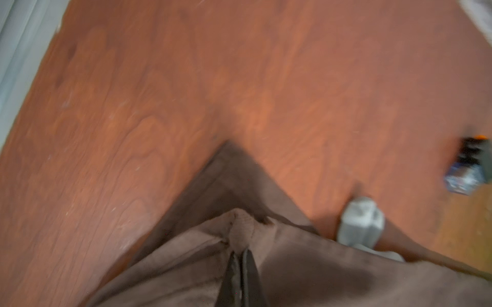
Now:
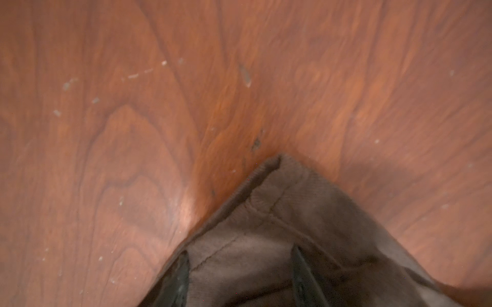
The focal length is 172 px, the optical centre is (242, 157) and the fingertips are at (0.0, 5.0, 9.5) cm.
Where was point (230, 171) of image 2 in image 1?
[202, 150]
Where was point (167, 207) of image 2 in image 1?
[165, 171]
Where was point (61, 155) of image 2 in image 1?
[106, 139]
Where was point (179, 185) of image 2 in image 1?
[174, 158]
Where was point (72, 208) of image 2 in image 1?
[103, 172]
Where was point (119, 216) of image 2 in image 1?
[134, 177]
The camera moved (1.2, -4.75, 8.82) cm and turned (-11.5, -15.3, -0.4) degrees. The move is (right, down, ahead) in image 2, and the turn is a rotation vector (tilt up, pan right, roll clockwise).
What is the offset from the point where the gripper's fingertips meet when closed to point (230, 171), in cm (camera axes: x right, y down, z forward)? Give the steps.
Same point in image 1: (202, 150)
Lens distortion: small
With the camera's turn undone = (202, 150) rotated by (11.5, 15.3, 0.4) degrees = (248, 115)
Disparity in y = 115 − 171 = -56 px
Pixels from centre = 115 − 157 = -42 px
Depth = (focal length × move down − pixels from centre × move ahead) ÷ disparity = (172 × (-4.75) − (-42) × 8.82) ÷ (-56) = (-817 − (-370.44)) ÷ (-56) = -446.56 ÷ (-56) = 8.0 cm
Right of the camera = (x − centre x) × depth ÷ focal length = (230 − 242) × 8.0 ÷ 172 = -0.6 cm
Down from the camera = (y − centre y) × depth ÷ focal length = (171 − 157) × 8.0 ÷ 172 = 0.7 cm
Offset = (right, down, depth) − fingertips = (-0.6, 0.7, 8.0) − (0.0, 5.0, 9.5) = (-0.6, -4.3, -1.5) cm
If I closed now, would that point be between the fingertips? no
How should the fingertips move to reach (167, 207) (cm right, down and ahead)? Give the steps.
Same point in image 1: (165, 171)
Lens distortion: small
With the camera's turn undone = (165, 171) rotated by (11.5, 15.3, 0.4) degrees = (215, 136)
Disparity in y = 136 − 207 = -71 px
Pixels from centre = 136 − 157 = -21 px
Depth = (focal length × move down − pixels from centre × move ahead) ÷ disparity = (172 × (-4.75) − (-21) × 8.82) ÷ (-71) = (-817 − (-185.22)) ÷ (-71) = -631.78 ÷ (-71) = 8.9 cm
Right of the camera ≈ -3.9 cm
Down from the camera ≈ 2.4 cm
Offset = (right, down, depth) − fingertips = (-3.9, 2.4, 8.9) − (0.0, 5.0, 9.5) = (-3.9, -2.6, -0.6) cm
If I closed now, would that point be between the fingertips? no
